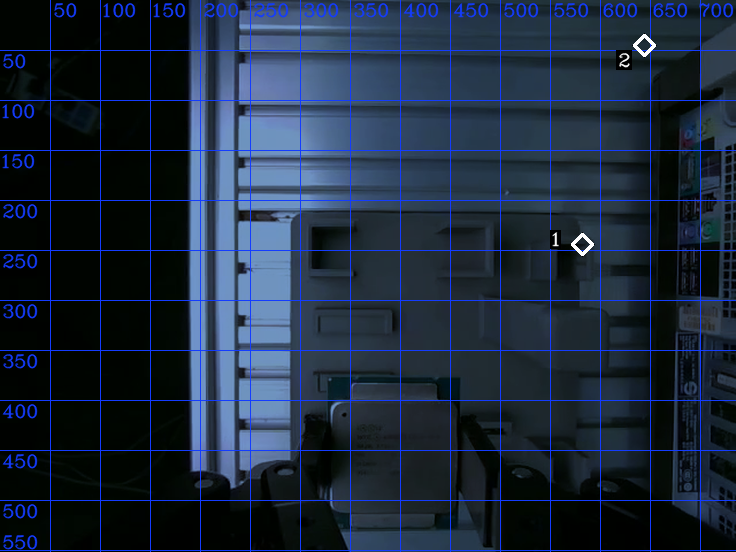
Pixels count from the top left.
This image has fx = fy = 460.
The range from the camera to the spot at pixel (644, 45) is 13.6 in.
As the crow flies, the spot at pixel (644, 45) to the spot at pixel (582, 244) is 6.9 in.
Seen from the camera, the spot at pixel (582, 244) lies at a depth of 12.0 in.
